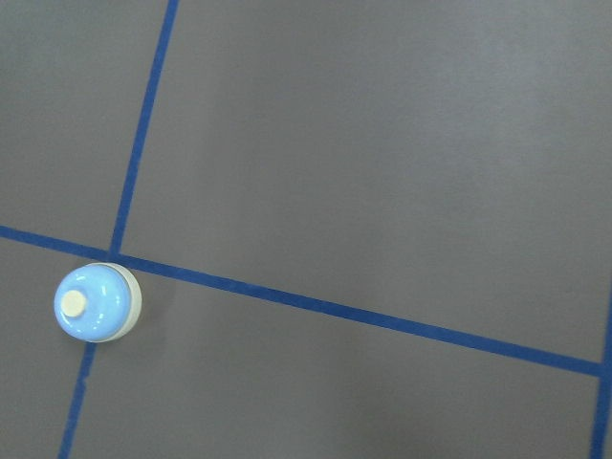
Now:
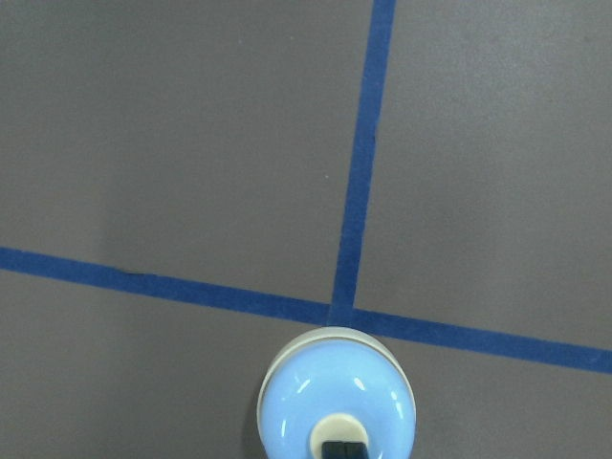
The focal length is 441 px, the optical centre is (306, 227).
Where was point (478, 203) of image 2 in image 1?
[182, 203]
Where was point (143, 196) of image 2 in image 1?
[28, 193]
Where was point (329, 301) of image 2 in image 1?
[107, 249]
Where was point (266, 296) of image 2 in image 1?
[78, 245]
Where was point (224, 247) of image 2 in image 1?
[61, 220]
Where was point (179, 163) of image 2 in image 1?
[46, 177]
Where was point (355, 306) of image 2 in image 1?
[120, 252]
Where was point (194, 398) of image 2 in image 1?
[39, 294]
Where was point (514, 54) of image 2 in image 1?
[207, 129]
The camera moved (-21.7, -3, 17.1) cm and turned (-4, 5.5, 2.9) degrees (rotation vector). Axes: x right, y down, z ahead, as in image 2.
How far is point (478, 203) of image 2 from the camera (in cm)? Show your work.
In image 1: (182, 203)
Lens distortion: small
Without the rotation = (182, 203) rotated by (4, -5.5, -2.9) degrees = (132, 178)
Disparity in x = 132 - 478 = -346 px
Pixels from centre = 132 - 306 = -174 px
Depth = (focal length · move right - pixels from centre · move ahead) / disparity = (441 · (-21.7) - (-174) · 17.1) / (-346) = (-9569.7 - (-2975.4)) / (-346) = -6594.3 / (-346) = 19.1 cm
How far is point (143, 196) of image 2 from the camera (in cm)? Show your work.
In image 1: (28, 193)
Lens distortion: small
Without the rotation = (28, 193) rotated by (4, -5.5, -2.9) degrees = (-40, 175)
Disparity in x = -40 - 143 = -183 px
Pixels from centre = -40 - 306 = -346 px
Depth = (focal length · move right - pixels from centre · move ahead) / disparity = (441 · (-21.7) - (-346) · 17.1) / (-183) = (-9569.7 - (-5916.6)) / (-183) = -3653.1 / (-183) = 20.0 cm
